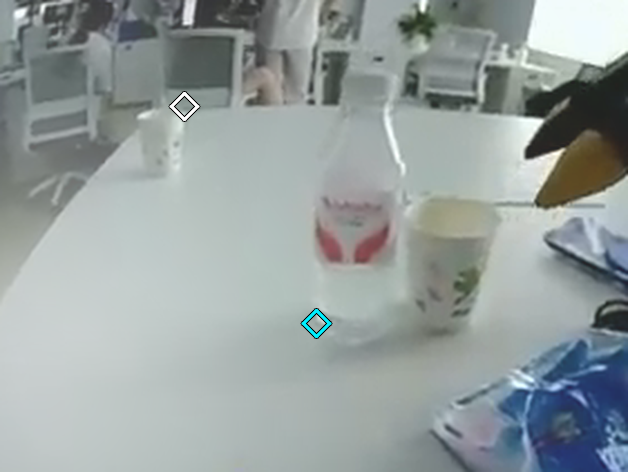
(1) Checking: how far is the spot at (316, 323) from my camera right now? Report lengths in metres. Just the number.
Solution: 0.34
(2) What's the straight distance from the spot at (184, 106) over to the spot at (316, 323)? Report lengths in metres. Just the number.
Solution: 2.09
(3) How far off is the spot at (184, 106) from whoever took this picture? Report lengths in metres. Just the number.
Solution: 2.21
